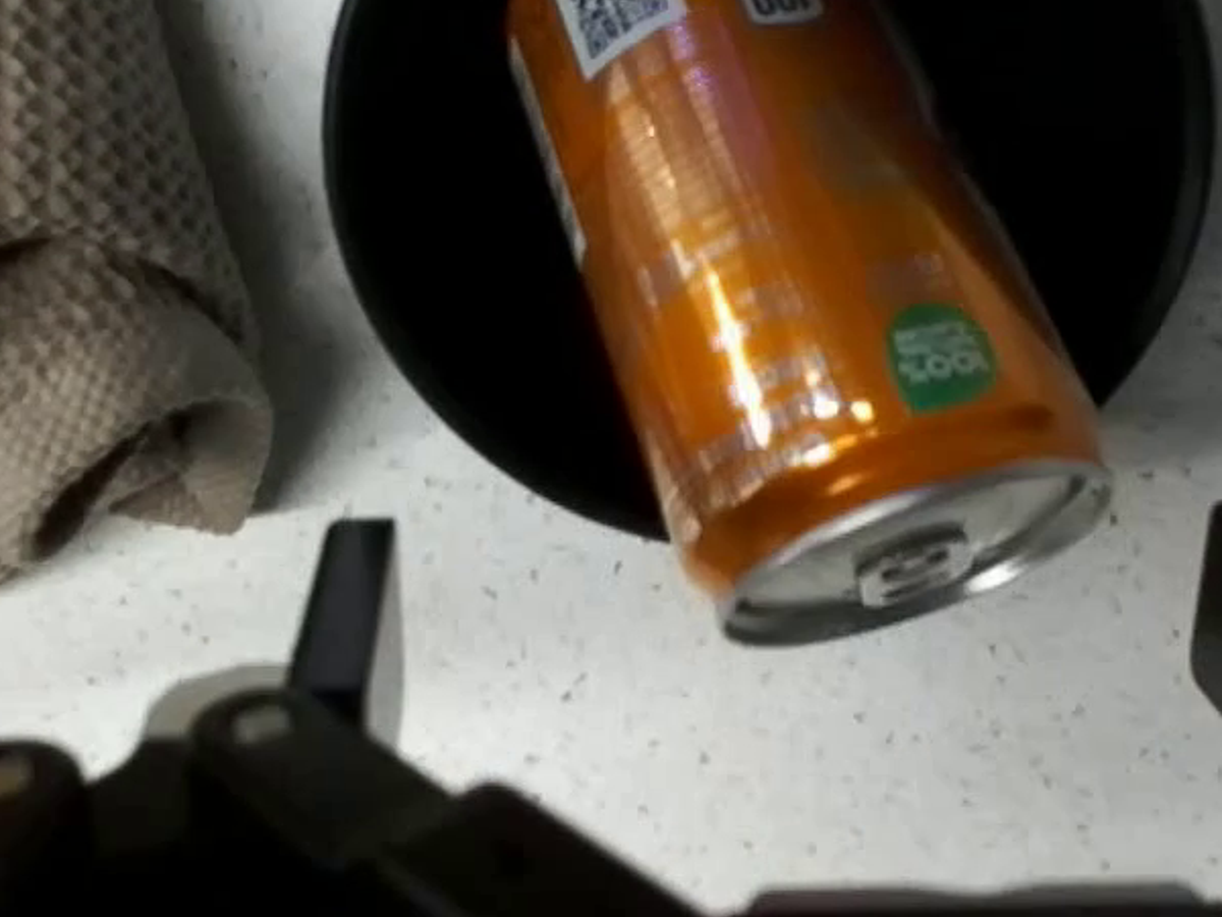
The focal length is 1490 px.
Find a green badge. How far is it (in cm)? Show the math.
Location: (937, 343)
Edges: (923, 304), (956, 402)
Size in pixels = sqrt((956 - 923)^2 + (402 - 304)^2) = 103 px
Physical size ≈ 1.3 cm
Depth = focal length * physical size / size in pixels = 1490 * 1.3 / 103 = 18.8 cm
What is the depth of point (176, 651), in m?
0.344
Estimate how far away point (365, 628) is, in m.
0.135
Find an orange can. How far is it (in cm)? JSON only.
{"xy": [856, 400], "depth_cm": 17.2}
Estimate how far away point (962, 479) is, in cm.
16.8
